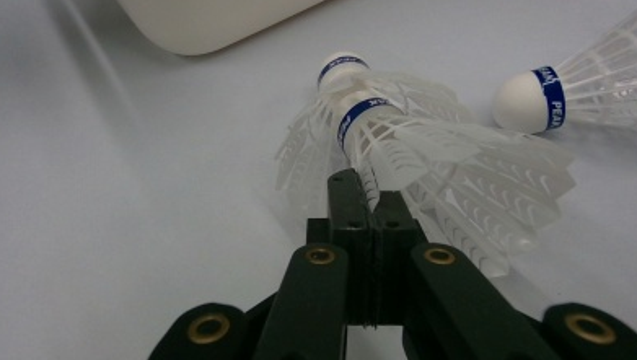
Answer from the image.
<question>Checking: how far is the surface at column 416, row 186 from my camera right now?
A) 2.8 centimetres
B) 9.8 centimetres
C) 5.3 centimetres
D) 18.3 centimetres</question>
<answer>B</answer>
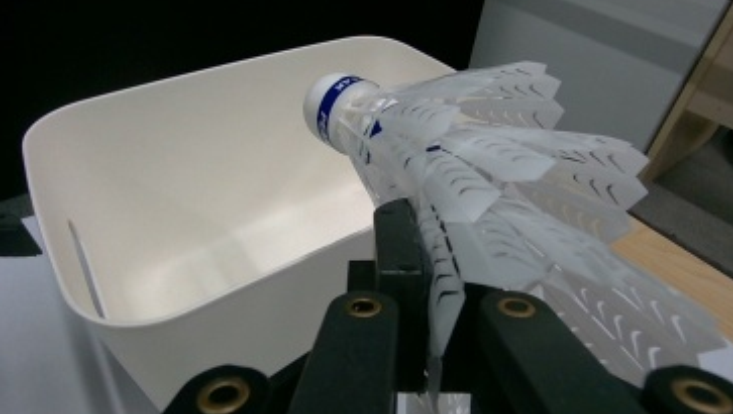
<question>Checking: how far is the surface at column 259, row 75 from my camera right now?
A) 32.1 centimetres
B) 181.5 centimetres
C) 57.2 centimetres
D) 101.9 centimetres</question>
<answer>A</answer>
